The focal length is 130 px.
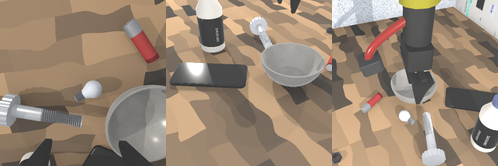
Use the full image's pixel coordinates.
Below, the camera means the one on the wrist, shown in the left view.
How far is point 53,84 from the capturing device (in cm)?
20.3

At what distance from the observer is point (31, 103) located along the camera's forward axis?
21.0 centimetres

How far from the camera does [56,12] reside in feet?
0.572

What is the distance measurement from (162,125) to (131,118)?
0.163ft

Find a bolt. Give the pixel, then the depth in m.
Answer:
(30, 113), 0.180 m

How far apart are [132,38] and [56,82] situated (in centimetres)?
13.0

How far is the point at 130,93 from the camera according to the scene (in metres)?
0.164

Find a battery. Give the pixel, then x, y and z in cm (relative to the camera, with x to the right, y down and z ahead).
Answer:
[141,41], at (7.9, -5.7, 17.5)

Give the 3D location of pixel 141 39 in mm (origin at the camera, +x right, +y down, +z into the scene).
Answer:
(78, -59, 174)

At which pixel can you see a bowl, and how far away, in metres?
[148,121], 0.227 metres

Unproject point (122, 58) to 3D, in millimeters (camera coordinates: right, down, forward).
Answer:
(60, -38, 198)

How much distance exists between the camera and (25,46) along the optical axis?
18.4cm

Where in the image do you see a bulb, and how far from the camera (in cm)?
(89,91), 18.3 cm

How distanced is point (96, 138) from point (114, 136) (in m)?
0.043

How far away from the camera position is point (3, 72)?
192 millimetres

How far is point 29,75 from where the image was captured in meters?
0.196

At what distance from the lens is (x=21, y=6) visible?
16.9cm
